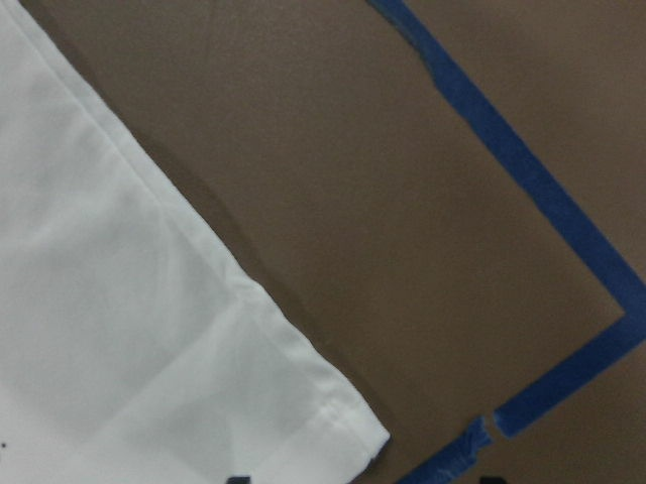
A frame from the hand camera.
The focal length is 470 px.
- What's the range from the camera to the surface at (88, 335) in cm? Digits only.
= 16.7
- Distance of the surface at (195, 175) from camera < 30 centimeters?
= yes
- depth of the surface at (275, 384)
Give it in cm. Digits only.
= 16.0
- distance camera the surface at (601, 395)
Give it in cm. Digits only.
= 14.9
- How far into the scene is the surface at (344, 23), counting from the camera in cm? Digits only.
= 16.0
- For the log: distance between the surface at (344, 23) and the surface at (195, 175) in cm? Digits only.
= 7.4
